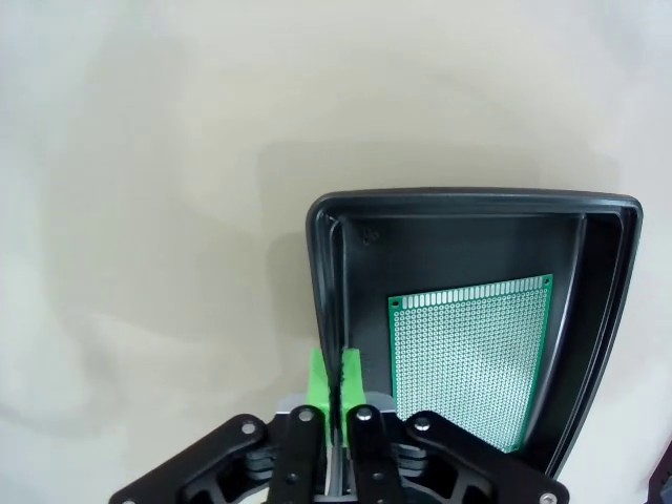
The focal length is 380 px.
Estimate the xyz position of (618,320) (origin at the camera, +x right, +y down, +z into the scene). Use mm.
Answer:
(130, 29, 138)

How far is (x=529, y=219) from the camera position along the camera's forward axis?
14.9 cm

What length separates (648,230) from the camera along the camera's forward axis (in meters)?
0.154

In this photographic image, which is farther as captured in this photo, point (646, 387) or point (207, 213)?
point (646, 387)

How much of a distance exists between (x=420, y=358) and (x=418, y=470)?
0.077 m

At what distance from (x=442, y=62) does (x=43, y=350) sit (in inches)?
9.62

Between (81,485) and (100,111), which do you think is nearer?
(100,111)

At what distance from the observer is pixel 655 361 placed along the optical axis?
0.612ft

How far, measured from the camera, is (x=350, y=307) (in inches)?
6.18

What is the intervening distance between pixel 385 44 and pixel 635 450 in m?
0.364

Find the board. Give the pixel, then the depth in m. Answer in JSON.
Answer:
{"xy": [471, 358], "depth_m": 0.171}

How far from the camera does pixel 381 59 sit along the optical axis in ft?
0.416

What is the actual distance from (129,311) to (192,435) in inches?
3.13

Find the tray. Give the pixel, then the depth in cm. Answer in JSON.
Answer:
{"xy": [474, 226], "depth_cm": 14.9}

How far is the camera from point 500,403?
18.3 cm

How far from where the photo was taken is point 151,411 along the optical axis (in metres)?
0.177

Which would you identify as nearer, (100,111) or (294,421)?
(294,421)

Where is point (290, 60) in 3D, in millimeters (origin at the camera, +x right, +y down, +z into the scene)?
(-17, -72, 126)

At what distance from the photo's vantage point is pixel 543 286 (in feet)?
0.525
